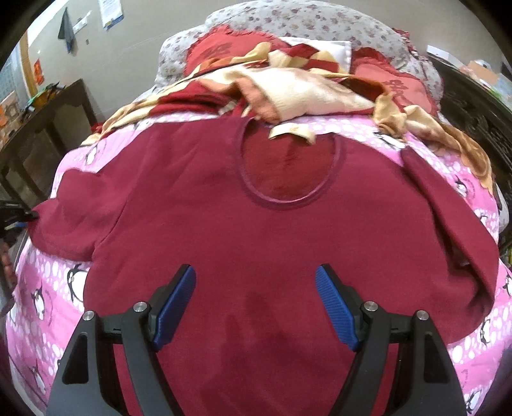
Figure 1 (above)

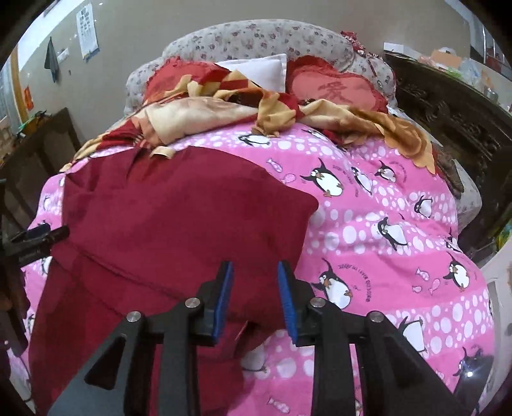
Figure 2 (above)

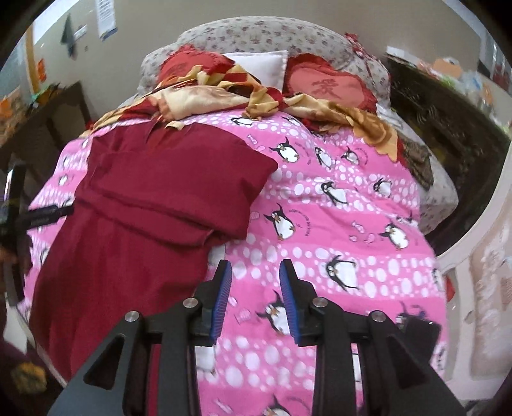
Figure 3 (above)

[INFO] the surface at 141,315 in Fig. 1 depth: 6.3 centimetres
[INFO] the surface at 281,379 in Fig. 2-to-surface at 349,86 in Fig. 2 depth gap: 43.5 centimetres
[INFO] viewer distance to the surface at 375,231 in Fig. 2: 19.7 centimetres
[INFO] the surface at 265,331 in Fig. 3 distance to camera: 20.3 centimetres
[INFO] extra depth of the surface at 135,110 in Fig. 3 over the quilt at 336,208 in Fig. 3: 10.7 centimetres
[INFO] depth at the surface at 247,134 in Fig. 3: 34.6 centimetres
